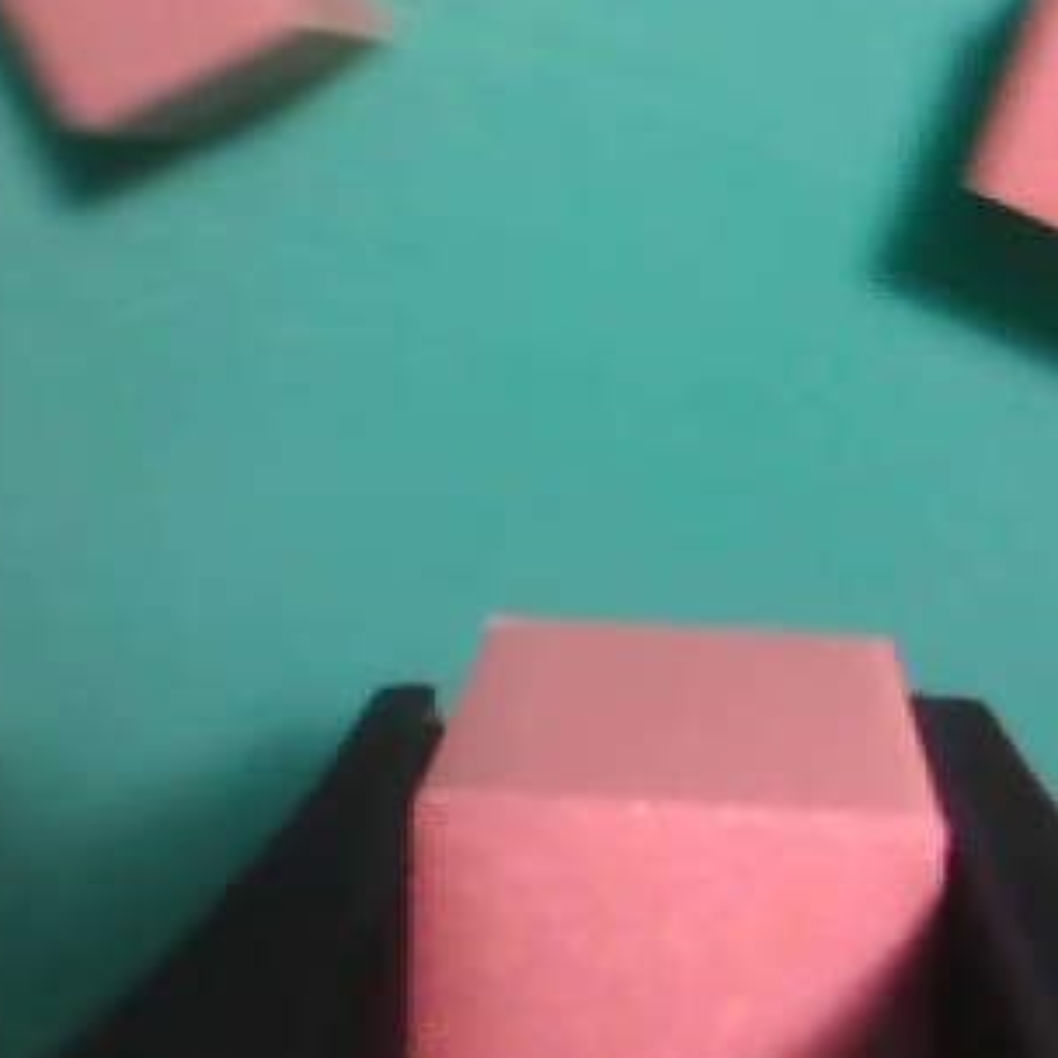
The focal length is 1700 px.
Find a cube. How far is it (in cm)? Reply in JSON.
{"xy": [683, 843], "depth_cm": 9.3}
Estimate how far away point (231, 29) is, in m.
0.185
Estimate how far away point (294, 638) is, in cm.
22.1
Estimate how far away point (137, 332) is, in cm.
21.8
